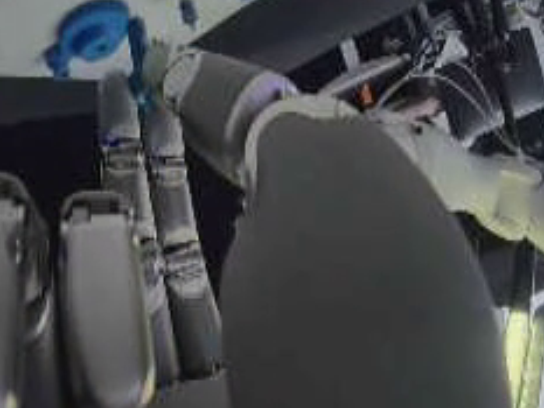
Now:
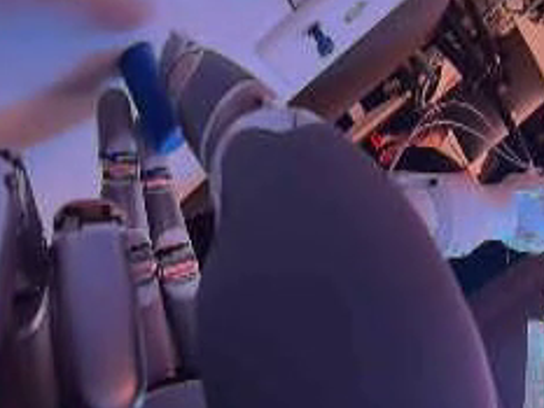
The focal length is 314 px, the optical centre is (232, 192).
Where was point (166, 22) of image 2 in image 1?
out of view
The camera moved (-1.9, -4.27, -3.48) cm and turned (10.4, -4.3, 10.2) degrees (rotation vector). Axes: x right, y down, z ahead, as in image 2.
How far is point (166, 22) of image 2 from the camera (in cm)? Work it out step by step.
Same point in image 1: out of view, so can't triangulate
Estimated depth: about 13.7 cm
